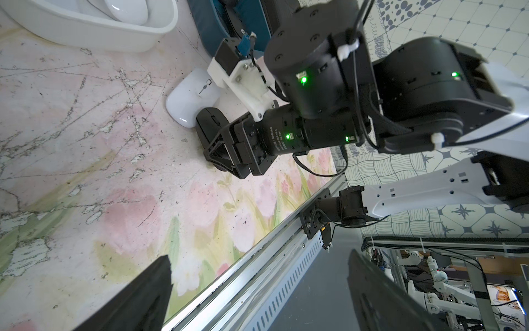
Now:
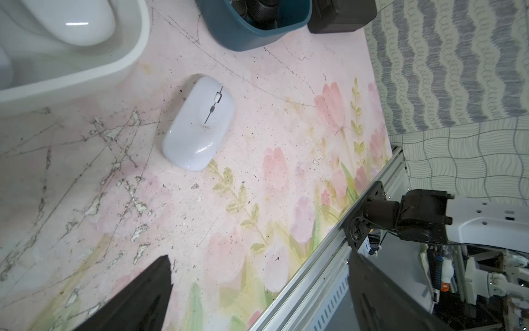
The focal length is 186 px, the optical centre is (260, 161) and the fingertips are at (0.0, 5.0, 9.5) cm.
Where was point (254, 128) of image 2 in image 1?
[232, 116]
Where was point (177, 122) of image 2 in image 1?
[178, 88]
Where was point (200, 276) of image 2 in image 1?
[181, 213]
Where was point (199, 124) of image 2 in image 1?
[194, 93]
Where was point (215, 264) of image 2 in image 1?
[194, 207]
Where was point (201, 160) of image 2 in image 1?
[192, 121]
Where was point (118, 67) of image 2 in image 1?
[155, 30]
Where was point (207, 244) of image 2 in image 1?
[188, 188]
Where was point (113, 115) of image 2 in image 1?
[133, 71]
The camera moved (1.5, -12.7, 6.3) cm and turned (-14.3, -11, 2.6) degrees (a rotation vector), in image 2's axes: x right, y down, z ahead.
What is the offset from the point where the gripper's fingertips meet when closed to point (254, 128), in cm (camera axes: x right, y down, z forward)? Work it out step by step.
Same point in image 1: (232, 116)
Lens distortion: small
With the camera's turn undone = (232, 116) rotated by (14.3, 11, -2.6) degrees = (264, 64)
Shift in y = 64 - 128 = -64 px
Pixels from centre = 64 - 161 = -97 px
Depth = (focal length × move down - pixels from centre × move ahead) / shift = (186 × (-12.7) - (-97) × 6.3) / (-64) = (-2362.2 - (-611.1)) / (-64) = -1751.1 / (-64) = 27.4 cm
Right of the camera ≈ -0.9 cm
Down from the camera ≈ -4.5 cm
From the fingertips = (right, down, depth) - fingertips = (-0.9, -4.5, 27.4) - (0.0, 5.0, 9.5) = (-0.9, -9.5, 17.9) cm
Would closing now pinch that exact spot? no
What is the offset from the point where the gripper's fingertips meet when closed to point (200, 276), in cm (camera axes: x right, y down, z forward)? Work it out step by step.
Same point in image 1: (181, 213)
Lens distortion: small
With the camera's turn undone = (181, 213) rotated by (14.3, 11, -2.6) degrees = (224, 166)
Shift in y = 166 - 276 = -110 px
Pixels from centre = 166 - 161 = 5 px
Depth = (focal length × move down - pixels from centre × move ahead) / shift = (186 × (-12.7) - 5 × 6.3) / (-110) = (-2362.2 - 31.5) / (-110) = -2393.7 / (-110) = 21.8 cm
Right of the camera ≈ -7.0 cm
Down from the camera ≈ 12.7 cm
From the fingertips = (right, down, depth) - fingertips = (-7.0, 12.7, 21.8) - (0.0, 5.0, 9.5) = (-7.0, 7.7, 12.3) cm
Would closing now pinch that exact spot? no
